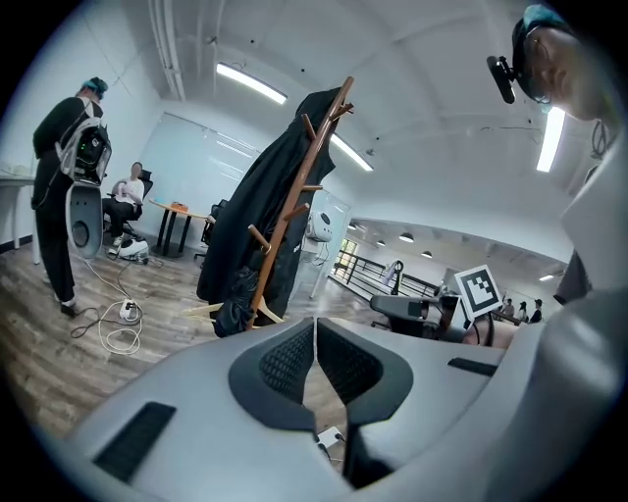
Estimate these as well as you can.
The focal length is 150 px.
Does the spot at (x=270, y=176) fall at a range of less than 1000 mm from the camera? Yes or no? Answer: Yes
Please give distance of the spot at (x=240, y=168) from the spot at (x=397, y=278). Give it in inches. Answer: 147.2 in
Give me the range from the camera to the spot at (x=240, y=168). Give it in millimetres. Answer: 2838 mm
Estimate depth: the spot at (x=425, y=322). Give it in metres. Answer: 0.171 m
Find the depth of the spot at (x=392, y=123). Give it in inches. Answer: 93.5 in
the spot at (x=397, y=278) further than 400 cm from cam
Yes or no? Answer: No
